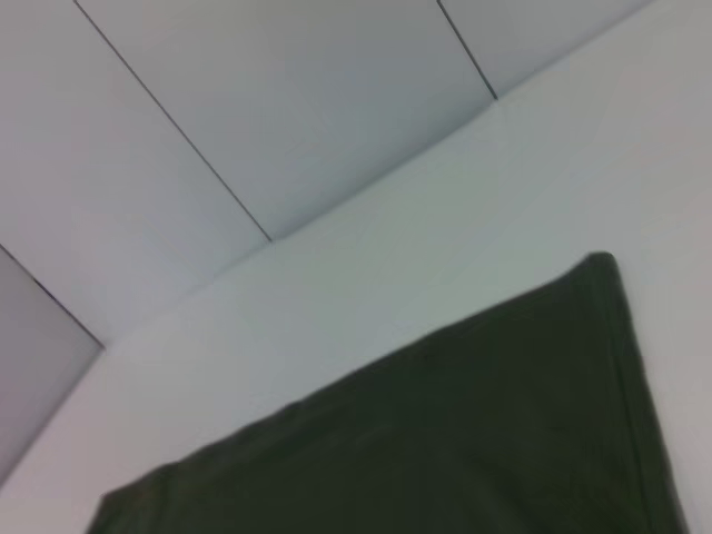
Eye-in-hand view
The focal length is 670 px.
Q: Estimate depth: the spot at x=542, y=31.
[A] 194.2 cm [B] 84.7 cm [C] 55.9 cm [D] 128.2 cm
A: B
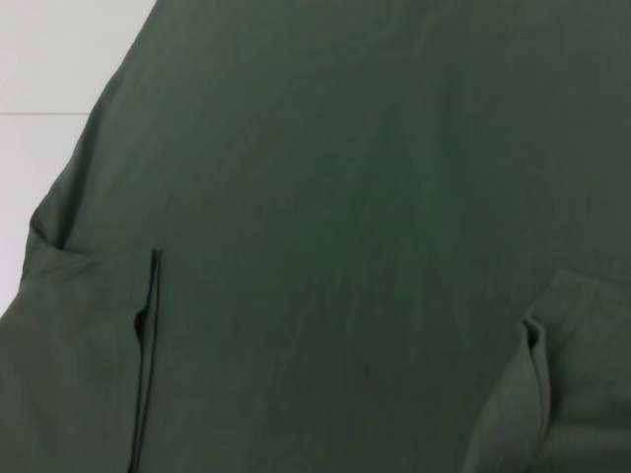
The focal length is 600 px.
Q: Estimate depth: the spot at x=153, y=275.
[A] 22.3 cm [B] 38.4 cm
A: B
